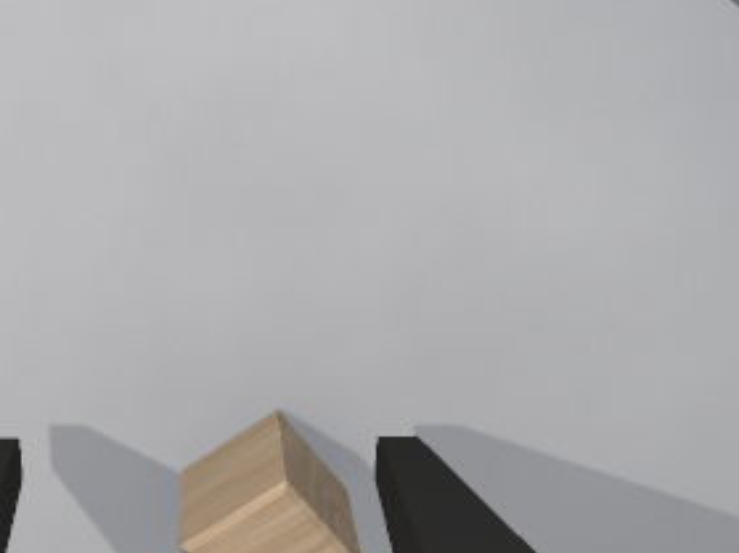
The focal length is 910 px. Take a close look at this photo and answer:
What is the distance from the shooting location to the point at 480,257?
16.4cm

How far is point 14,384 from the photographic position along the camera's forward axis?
16.1 centimetres

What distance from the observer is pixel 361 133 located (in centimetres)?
15.1

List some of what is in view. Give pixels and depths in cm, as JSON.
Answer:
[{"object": "cube", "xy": [268, 522], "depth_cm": 15.4}, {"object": "tray", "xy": [131, 183], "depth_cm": 14.8}]

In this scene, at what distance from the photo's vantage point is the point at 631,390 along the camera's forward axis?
0.180 m

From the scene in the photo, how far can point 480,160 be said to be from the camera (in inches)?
6.14

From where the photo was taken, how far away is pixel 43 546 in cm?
17.7
